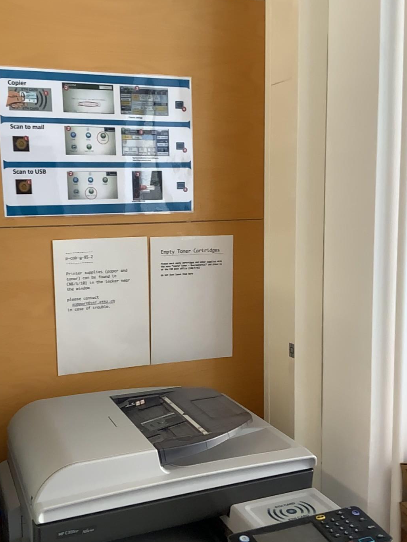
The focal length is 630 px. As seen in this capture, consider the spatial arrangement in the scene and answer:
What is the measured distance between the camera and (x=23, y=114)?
1.28 m

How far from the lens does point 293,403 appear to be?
1379mm

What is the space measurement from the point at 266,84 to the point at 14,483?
3.00 feet

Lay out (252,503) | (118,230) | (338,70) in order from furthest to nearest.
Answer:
(118,230) → (338,70) → (252,503)

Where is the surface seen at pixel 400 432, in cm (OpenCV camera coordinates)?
(39, 32, 127)

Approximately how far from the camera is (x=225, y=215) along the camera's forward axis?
1.50 metres

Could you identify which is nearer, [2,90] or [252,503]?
[252,503]

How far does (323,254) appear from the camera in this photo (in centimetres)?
133

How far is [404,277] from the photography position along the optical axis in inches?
48.4

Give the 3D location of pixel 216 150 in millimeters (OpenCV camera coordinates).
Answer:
(30, -279, 1467)

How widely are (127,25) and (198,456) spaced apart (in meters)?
0.89

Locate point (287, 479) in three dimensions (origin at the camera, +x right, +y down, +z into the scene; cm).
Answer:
(14, 36, 109)

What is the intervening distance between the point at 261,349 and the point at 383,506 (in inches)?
16.1

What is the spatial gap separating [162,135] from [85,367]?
0.54 metres

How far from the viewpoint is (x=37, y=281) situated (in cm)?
133

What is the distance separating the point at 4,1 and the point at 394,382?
42.0 inches

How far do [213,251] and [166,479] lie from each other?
625 millimetres

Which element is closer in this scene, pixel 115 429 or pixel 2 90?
pixel 115 429

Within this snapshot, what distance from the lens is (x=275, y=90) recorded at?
131 centimetres

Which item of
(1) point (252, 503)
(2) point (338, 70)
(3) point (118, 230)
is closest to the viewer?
(1) point (252, 503)

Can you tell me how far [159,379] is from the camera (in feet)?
4.82

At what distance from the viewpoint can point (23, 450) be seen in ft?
3.45

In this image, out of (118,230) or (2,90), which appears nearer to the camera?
(2,90)
